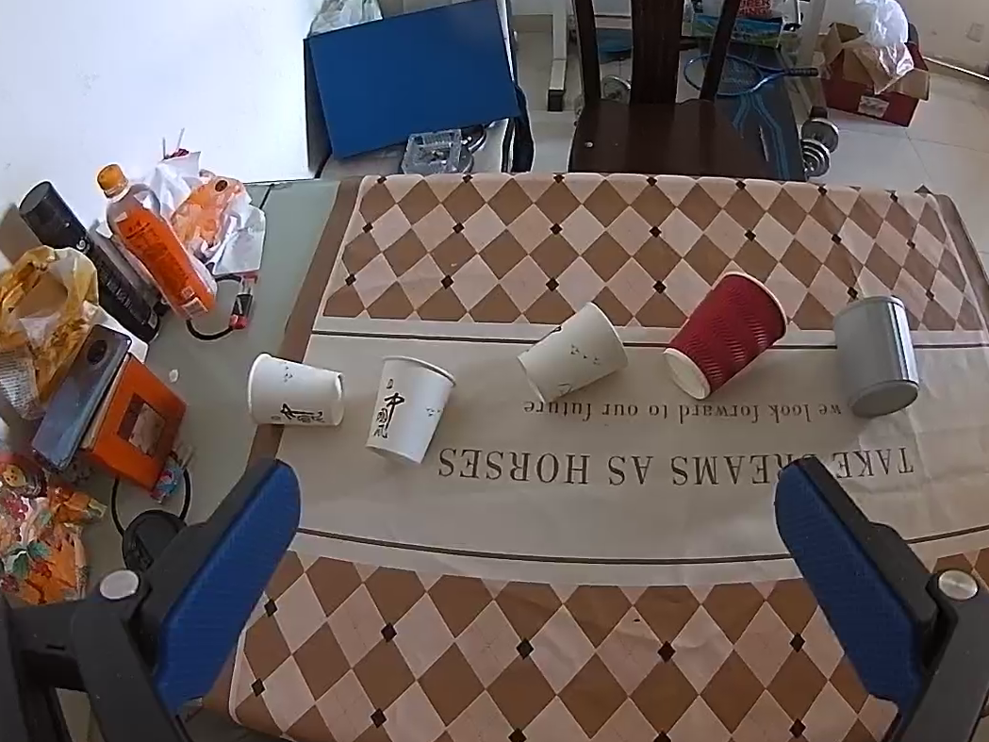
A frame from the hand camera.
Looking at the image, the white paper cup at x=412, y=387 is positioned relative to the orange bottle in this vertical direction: down.
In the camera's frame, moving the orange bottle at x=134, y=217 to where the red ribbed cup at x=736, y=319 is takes 25.4 in right, 4.3 in down and 0.6 in forward.
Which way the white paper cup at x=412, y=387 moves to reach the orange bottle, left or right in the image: left.
